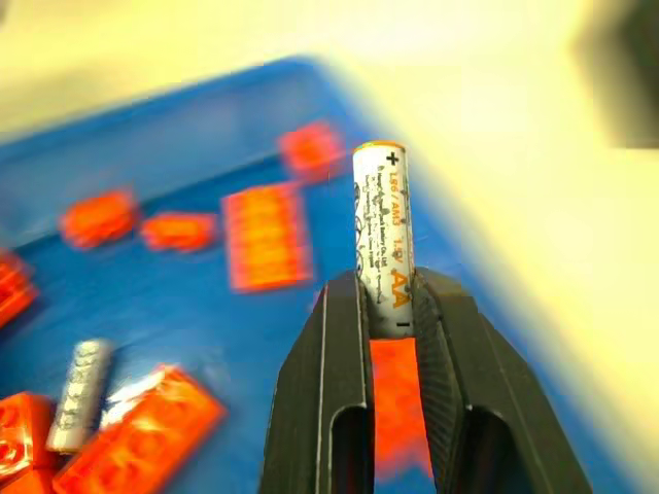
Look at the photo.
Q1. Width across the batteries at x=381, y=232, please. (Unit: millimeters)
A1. 13 mm

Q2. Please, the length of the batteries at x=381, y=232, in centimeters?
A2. 4.6 cm

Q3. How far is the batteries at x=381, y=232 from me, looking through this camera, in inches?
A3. 3.7 in

